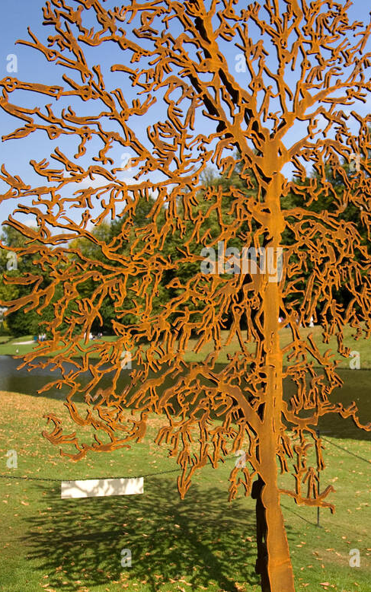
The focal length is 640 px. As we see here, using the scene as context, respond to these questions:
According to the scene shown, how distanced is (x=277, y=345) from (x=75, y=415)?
5.67 feet

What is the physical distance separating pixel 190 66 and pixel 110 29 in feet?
2.30

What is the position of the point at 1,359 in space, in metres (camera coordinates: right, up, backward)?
(-15.40, -5.37, -55.74)

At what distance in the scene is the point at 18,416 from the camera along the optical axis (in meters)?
17.8

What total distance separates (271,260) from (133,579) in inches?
149

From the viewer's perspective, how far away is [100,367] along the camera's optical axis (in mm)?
5009

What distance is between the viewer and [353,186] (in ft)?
19.7

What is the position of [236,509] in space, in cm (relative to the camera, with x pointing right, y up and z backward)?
(77, -322, -962)

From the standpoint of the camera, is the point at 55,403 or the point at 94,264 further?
the point at 55,403

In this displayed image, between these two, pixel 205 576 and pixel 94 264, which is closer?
pixel 94 264

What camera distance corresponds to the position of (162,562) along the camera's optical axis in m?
7.26

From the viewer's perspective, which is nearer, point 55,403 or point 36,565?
point 36,565

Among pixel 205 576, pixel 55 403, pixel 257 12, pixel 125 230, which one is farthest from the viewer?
pixel 55 403

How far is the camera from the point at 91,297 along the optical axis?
15.6ft

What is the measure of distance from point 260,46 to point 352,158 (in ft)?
4.36

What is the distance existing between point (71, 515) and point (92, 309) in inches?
214

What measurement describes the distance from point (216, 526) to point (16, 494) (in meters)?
3.28

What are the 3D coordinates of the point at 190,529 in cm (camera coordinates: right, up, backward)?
(7, -310, -851)

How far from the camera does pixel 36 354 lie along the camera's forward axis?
4524mm

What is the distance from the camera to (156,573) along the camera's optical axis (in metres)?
6.97

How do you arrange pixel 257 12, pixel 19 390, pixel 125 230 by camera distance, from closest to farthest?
pixel 125 230 < pixel 257 12 < pixel 19 390

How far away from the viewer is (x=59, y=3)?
4.67 metres

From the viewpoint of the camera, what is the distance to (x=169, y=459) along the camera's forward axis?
515 inches
